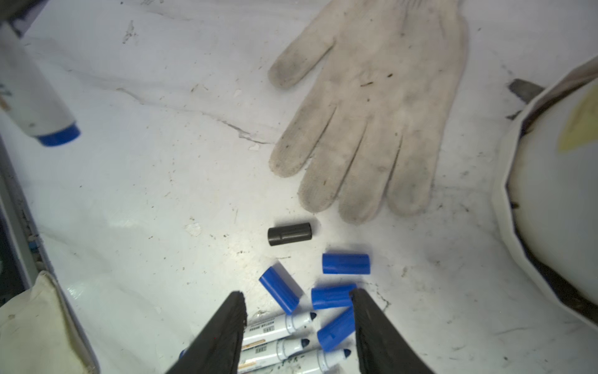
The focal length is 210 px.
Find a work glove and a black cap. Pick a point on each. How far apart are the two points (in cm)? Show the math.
Work glove: at (372, 113), depth ≈ 16.2 cm
Black cap: at (296, 232), depth ≈ 16.3 cm
Offset across the image ≈ 10.5 cm
Depth offset = 16.3 − 16.2 = 0.1 cm
Straight-line distance = √(offset across the image² + depth offset²) = √(10.5² + 0.1²) = 10.5 cm
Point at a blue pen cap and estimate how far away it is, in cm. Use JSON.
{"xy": [271, 279], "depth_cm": 16.5}
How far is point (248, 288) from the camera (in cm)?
18.0
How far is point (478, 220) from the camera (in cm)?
14.3
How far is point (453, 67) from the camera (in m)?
0.150
